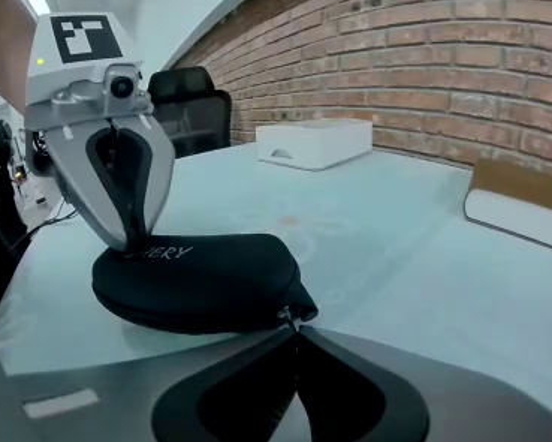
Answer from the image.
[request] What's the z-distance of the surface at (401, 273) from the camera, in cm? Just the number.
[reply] 18.4
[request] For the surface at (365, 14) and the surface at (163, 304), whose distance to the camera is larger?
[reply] surface at (365, 14)
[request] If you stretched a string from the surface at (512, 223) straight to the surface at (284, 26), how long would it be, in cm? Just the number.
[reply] 103.1
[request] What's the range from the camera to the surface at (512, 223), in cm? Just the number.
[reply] 19.6
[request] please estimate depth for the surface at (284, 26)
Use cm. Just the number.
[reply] 77.2
